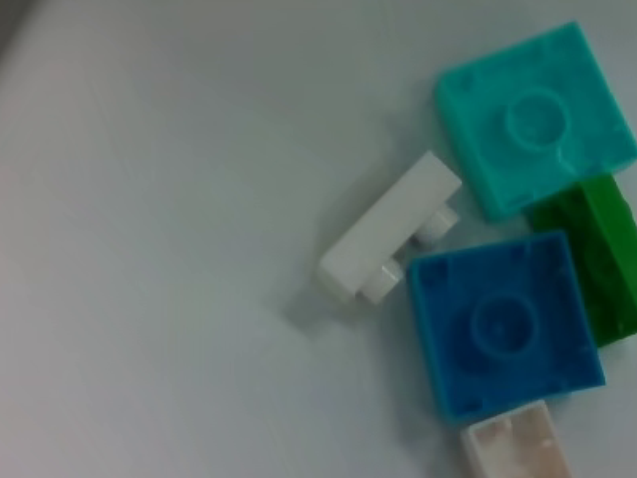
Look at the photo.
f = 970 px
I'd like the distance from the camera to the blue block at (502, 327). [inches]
Roughly 7.4 in from the viewpoint.

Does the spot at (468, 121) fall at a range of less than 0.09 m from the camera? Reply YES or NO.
NO.

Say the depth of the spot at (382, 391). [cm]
The spot at (382, 391) sits about 19.2 cm away.

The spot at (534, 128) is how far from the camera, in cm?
I'd say 19.8 cm.

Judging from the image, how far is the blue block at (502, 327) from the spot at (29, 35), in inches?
Somewhere around 4.4 in.

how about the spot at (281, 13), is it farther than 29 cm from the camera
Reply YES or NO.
NO.

